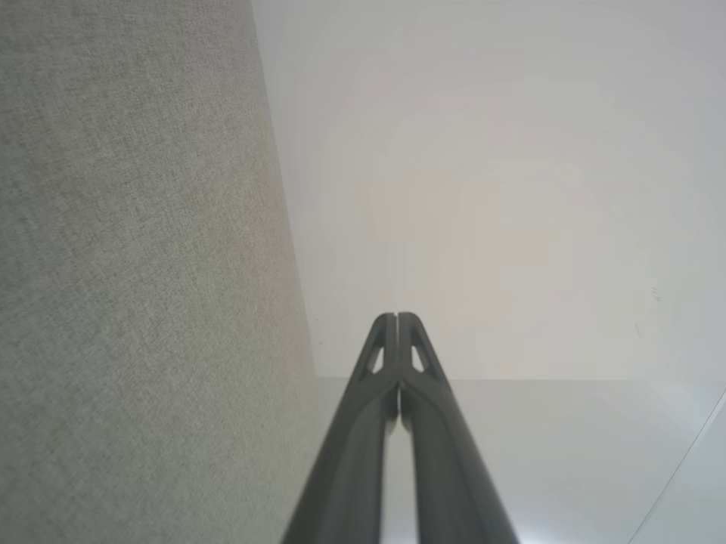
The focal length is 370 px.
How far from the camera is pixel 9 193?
0.138m

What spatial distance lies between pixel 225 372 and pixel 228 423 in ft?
0.124

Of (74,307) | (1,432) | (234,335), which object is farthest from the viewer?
(234,335)

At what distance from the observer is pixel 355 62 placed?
0.474 meters

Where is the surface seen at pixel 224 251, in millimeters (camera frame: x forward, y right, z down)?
(282, -100, -15)

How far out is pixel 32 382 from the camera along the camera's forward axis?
144 mm

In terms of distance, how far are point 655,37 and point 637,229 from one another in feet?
0.790

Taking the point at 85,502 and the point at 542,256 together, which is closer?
the point at 85,502

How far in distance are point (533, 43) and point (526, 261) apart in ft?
0.930

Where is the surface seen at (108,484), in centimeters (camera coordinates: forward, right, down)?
(17.4, -11.8, 9.9)

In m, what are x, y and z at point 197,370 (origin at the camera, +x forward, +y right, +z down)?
(0.241, -0.103, 0.062)

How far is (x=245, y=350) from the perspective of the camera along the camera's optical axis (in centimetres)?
31.0

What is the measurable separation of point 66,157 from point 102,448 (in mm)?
127

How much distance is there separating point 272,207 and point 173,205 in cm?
17.1

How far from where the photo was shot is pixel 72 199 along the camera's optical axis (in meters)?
0.162

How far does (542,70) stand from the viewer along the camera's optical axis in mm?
442

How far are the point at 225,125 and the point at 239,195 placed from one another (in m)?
0.052

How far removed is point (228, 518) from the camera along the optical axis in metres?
0.271

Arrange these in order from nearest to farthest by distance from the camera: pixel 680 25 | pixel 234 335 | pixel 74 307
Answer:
1. pixel 74 307
2. pixel 234 335
3. pixel 680 25

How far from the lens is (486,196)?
508 mm

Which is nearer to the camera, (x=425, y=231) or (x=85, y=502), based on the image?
(x=85, y=502)

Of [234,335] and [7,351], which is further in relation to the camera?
[234,335]

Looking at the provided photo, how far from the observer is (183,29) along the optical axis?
0.797ft
